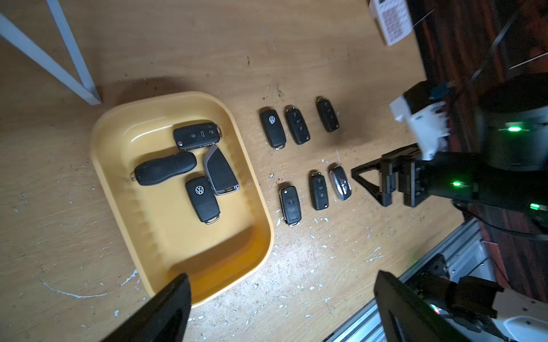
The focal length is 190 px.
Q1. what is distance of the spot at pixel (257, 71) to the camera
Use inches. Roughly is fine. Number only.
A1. 15

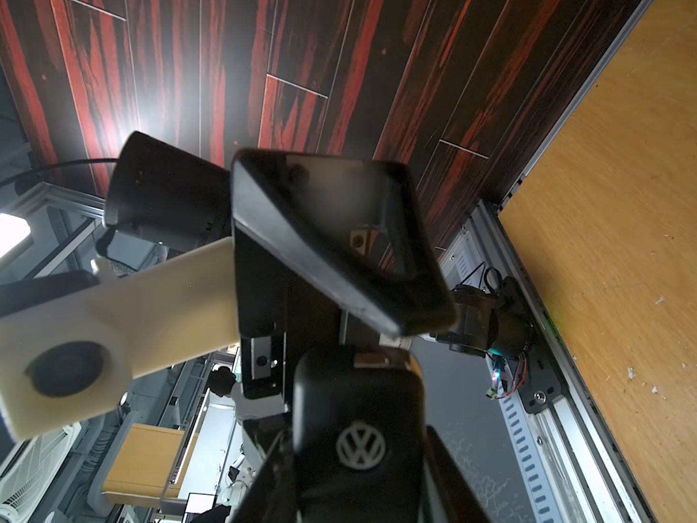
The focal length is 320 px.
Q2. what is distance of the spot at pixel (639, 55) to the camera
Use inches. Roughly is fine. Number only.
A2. 17

